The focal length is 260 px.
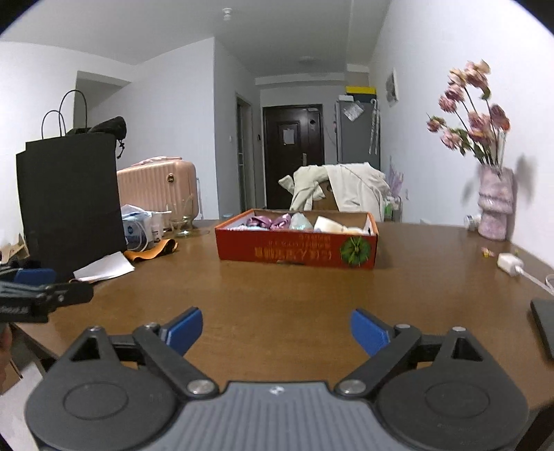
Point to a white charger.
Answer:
(507, 261)

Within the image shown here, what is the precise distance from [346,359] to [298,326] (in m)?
0.082

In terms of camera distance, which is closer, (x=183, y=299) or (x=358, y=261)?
(x=183, y=299)

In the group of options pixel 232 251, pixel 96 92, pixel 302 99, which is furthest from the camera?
pixel 302 99

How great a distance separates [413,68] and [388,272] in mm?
1772

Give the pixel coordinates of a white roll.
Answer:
(327,224)

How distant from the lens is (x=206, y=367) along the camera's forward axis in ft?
0.809

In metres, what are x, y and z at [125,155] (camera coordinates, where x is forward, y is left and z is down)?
(3.000, 2.161, -1.344)

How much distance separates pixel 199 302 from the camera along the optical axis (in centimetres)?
37.7

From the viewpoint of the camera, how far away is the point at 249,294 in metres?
0.399

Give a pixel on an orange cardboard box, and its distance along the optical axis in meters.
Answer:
(297,250), 0.491 meters

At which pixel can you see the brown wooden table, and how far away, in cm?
(277, 295), 39.6 cm

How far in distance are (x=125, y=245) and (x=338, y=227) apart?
533mm

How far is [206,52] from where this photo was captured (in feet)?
7.924

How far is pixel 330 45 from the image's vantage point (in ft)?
8.884

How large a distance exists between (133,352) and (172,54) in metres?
3.793

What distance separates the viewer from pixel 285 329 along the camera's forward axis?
311mm

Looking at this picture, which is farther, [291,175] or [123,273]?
[291,175]

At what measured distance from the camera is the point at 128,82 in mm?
2633

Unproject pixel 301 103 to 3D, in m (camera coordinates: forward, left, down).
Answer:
(4.370, -0.445, -2.816)

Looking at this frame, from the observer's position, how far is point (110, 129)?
489mm

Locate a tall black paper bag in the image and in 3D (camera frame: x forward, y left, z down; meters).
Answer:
(70, 201), at (0.420, 0.453, -0.108)
